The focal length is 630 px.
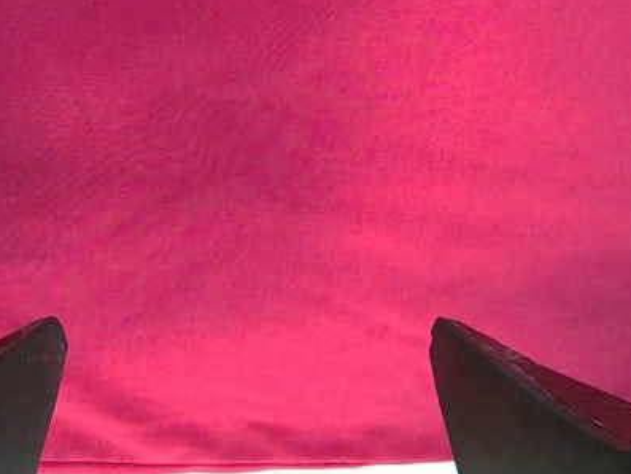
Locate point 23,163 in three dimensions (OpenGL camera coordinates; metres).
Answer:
(-0.072, 0.018, -0.148)

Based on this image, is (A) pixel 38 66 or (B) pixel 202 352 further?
(B) pixel 202 352

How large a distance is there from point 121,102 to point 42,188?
30 mm

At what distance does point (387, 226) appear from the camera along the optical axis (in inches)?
7.60

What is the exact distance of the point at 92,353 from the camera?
0.18 metres

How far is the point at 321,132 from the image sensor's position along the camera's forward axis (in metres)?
0.17

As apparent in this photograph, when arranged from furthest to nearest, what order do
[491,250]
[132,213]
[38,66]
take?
[491,250]
[132,213]
[38,66]

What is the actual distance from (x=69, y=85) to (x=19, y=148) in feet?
0.07

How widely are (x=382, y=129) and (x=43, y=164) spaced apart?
0.09 m

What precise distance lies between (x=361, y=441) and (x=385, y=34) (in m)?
0.14

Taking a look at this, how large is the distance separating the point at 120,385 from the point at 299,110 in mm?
99

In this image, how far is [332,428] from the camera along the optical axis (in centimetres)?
22.5

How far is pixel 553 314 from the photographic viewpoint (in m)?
0.23

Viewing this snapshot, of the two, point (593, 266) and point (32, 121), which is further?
point (593, 266)

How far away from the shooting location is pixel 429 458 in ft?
0.82

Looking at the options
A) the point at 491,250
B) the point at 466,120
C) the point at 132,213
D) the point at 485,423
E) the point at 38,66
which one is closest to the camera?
the point at 485,423

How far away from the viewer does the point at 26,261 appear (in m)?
0.16

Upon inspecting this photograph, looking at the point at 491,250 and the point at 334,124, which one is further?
the point at 491,250

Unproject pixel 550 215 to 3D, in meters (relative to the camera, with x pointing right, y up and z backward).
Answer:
(0.076, 0.007, -0.212)

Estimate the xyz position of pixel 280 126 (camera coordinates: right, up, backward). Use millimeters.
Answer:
(-10, 29, -167)

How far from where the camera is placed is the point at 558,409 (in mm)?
92

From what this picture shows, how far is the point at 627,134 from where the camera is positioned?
207mm

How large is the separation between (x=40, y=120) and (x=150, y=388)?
90mm
